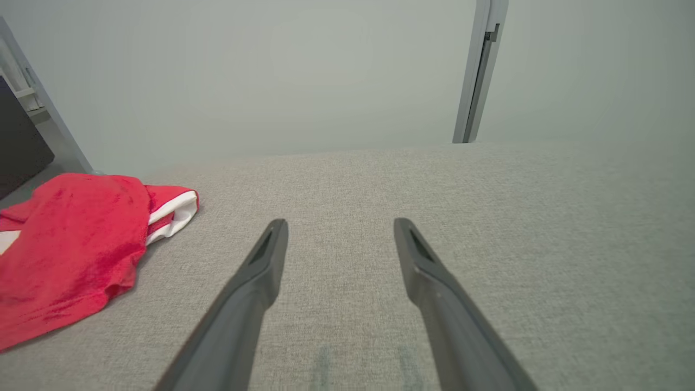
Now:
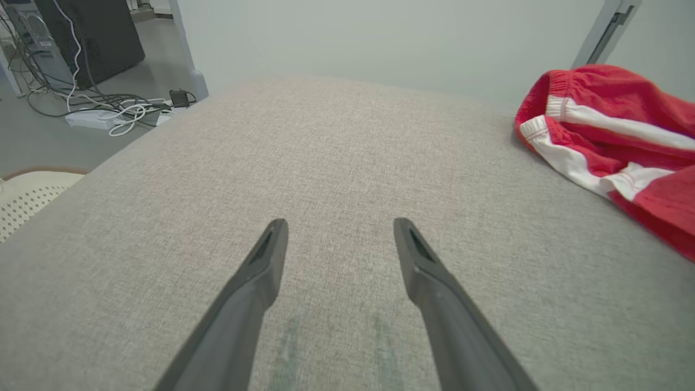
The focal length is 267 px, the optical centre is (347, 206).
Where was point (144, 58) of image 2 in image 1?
[53, 159]
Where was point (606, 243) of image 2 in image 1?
[513, 336]
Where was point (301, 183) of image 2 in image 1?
[142, 357]
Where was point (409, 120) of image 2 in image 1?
[292, 209]
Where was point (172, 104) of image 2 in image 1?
hidden
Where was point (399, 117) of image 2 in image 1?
[281, 208]
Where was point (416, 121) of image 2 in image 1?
[299, 209]
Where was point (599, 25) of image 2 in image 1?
[475, 47]
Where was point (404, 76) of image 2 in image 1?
[312, 131]
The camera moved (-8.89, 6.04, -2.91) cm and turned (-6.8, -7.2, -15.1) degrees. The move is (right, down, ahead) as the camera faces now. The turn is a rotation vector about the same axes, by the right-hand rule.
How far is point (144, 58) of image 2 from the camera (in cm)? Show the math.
In image 1: (53, 159)
Lens distortion: too large to triangulate
Depth ≈ 144.3 cm
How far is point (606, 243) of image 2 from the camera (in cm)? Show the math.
In image 1: (513, 336)
Lens distortion: too large to triangulate
Depth ≈ 18.4 cm
